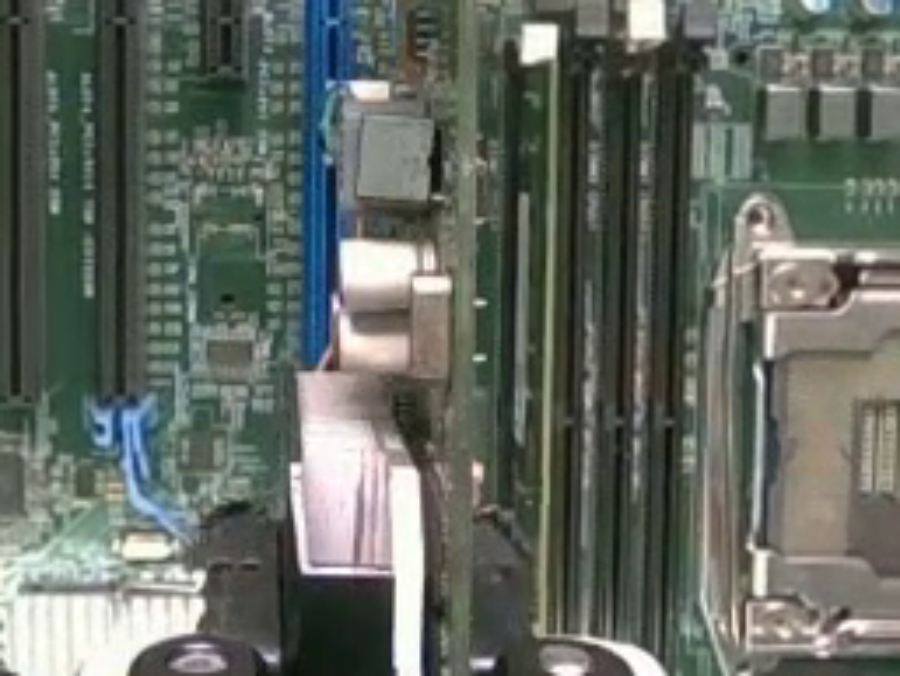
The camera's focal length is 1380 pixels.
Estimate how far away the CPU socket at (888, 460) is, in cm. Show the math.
Physical size ≈ 8.4 cm
Edges: (885, 658), (892, 252)
Size in pixels = √((892 − 885)² + (658 − 252)²) = 406 px
Distance from the camera = focal length × physical size ÷ size in pixels = 1380 × 8.4 ÷ 406 = 28.6 cm
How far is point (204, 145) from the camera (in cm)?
27.5
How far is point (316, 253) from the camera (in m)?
0.272
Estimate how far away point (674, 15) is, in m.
0.262
